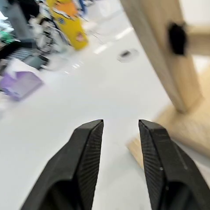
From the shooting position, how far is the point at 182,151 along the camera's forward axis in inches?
2.29

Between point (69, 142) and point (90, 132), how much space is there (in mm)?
12

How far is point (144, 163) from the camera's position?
0.261ft

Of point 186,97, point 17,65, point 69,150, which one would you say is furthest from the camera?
point 17,65

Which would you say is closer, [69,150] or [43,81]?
[69,150]

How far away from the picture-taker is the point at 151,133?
0.070 m

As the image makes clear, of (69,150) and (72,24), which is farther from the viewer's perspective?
(72,24)

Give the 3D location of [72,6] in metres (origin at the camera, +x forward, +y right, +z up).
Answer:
(0.495, -0.109, 0.337)

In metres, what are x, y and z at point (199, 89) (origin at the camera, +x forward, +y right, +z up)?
(0.156, 0.119, 0.020)

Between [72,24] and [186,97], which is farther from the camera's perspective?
[72,24]

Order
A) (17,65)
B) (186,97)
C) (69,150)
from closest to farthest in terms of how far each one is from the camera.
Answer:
(69,150) < (186,97) < (17,65)

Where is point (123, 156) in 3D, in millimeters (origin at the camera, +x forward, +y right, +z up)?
(184, 26, -75)

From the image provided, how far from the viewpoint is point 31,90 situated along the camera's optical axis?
47.4 centimetres

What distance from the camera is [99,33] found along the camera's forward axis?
58.7 cm

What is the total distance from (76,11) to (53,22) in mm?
97

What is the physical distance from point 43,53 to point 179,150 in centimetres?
76.7

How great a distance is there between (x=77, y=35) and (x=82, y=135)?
1.815ft

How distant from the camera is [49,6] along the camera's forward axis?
1.595ft

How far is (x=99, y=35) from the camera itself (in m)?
0.571

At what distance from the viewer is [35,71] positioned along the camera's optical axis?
0.485 meters

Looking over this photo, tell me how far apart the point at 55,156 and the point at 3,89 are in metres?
0.538

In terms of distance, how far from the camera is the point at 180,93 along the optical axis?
14.4 centimetres
